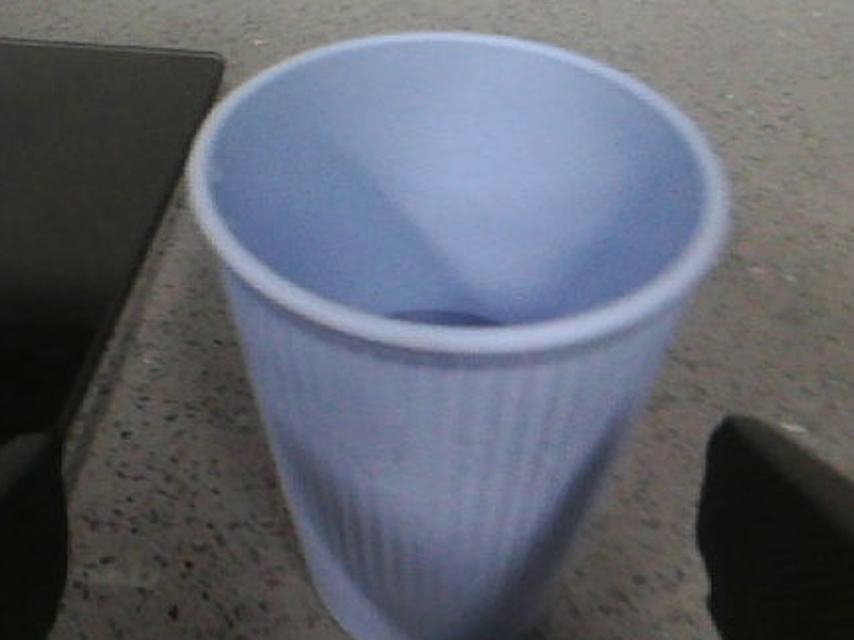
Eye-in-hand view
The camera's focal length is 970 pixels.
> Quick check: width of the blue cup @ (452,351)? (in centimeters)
7.8
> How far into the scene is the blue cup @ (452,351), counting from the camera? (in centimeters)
12.6
